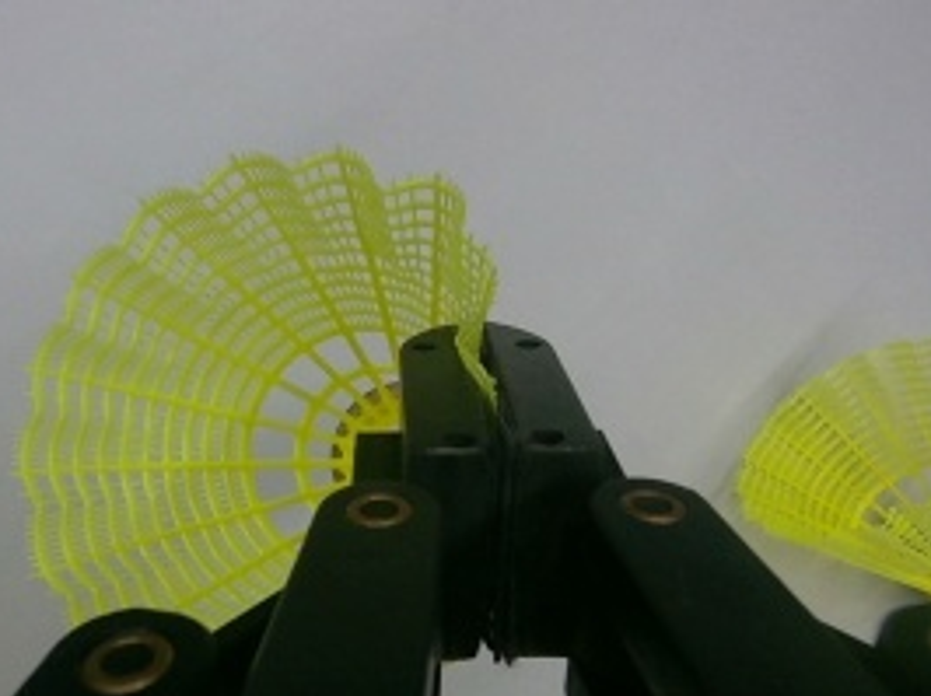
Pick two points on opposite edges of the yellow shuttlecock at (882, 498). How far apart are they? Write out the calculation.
Actual size ≈ 6.0 cm
Opposite edges: (858, 353), (896, 577)
Apparent size = √((896 - 858)² + (577 - 353)²) = 227 px
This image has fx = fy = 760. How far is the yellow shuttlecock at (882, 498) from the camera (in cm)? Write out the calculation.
Depth = focal length × actual size / apparent size = 760 × 6.0 / 227 = 20.1 cm
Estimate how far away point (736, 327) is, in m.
0.224
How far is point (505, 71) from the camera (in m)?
0.234
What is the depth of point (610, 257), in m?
0.223
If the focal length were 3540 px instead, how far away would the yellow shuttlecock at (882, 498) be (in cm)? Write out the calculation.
Depth = focal length × actual size / apparent size = 3540 × 6.0 / 227 = 93.6 cm
